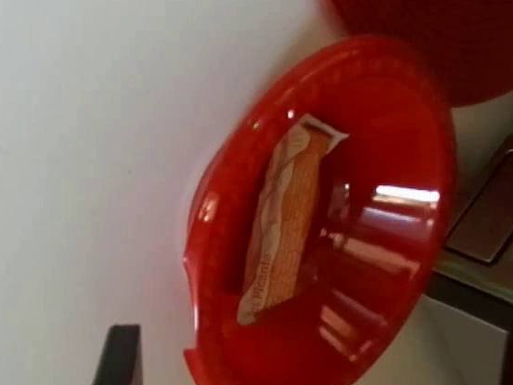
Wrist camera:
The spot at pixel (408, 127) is 4cm above the counter.
